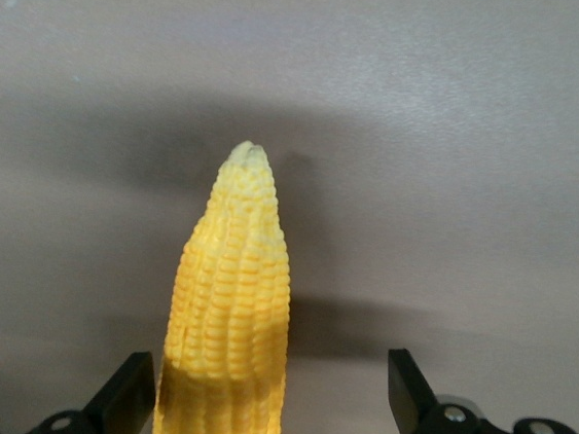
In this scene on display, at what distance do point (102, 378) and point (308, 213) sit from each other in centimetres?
12.3

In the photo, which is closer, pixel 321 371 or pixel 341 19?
pixel 341 19

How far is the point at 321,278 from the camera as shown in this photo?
0.166m

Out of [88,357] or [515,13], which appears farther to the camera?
[88,357]

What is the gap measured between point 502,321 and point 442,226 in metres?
0.051

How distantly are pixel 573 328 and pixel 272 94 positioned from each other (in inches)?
6.27

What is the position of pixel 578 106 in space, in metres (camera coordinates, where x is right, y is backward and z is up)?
(0.108, -0.144, 0.041)

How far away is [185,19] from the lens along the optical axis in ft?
0.472

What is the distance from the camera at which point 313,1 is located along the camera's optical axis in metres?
0.140

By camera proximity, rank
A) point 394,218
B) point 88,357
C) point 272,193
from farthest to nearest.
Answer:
point 88,357 > point 394,218 > point 272,193

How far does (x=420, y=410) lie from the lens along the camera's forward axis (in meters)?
0.112

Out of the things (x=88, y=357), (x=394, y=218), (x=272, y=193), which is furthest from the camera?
(x=88, y=357)

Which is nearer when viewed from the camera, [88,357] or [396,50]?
[396,50]

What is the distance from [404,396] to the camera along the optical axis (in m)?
0.124

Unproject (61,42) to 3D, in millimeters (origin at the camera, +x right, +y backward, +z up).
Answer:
(-85, -149, 65)

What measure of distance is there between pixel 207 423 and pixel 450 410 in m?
0.078

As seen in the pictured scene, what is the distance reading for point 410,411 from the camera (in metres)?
0.118

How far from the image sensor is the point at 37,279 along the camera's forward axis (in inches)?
6.84

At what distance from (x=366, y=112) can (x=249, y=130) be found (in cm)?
4.5

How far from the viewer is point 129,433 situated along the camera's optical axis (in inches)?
5.06

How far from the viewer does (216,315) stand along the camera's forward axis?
130 mm

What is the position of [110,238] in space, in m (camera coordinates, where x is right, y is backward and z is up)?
(-0.074, -0.167, -0.009)

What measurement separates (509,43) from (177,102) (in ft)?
0.408
